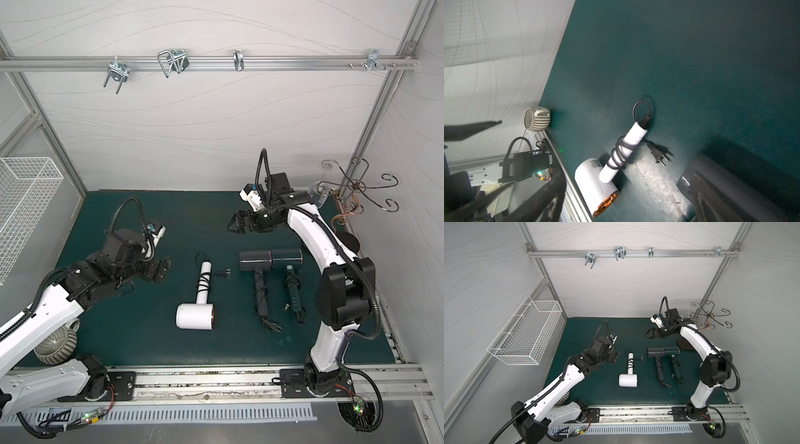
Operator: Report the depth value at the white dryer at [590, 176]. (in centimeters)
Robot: Roughly 32.4 centimeters.
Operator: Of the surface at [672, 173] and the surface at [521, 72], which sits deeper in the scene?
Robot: The surface at [521, 72].
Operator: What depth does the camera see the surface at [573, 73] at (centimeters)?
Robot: Roughly 52.3 centimeters.
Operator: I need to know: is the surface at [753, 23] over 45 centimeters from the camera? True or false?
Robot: False.
